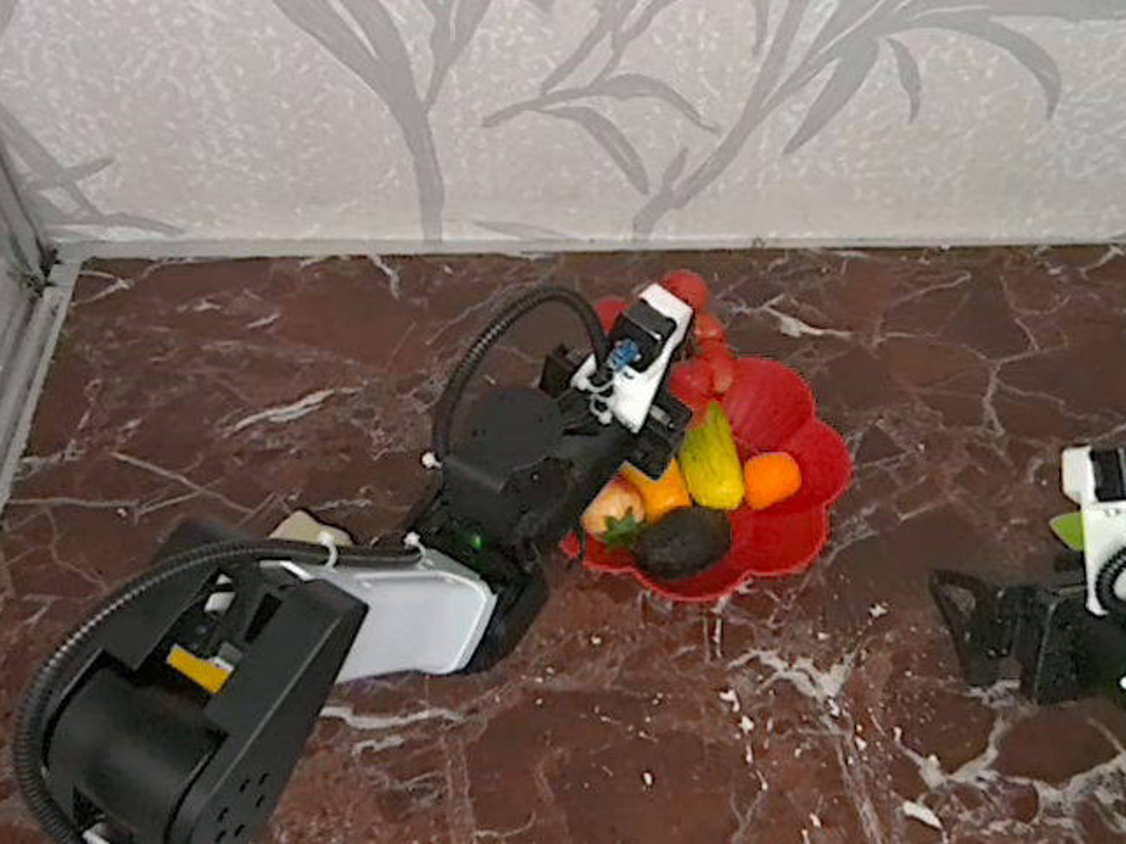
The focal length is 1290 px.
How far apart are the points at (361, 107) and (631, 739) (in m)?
0.60
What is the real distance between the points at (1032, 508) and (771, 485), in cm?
22.6
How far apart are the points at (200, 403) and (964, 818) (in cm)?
70.3
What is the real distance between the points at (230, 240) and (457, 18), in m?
0.35
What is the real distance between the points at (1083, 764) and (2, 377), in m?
0.98
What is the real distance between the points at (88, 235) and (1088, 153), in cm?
96.3
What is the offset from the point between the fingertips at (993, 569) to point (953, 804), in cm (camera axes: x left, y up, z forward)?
-0.1, -17.9, 9.4
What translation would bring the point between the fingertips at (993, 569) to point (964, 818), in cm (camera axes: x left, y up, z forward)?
-0.8, -18.8, 9.2
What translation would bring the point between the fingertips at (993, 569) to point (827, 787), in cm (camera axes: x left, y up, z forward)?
8.5, -17.0, 10.5
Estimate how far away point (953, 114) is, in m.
1.18
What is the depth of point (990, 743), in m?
0.93
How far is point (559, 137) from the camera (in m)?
1.19
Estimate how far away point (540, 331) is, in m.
1.19
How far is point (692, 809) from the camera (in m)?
0.90
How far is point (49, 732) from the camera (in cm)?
52.9
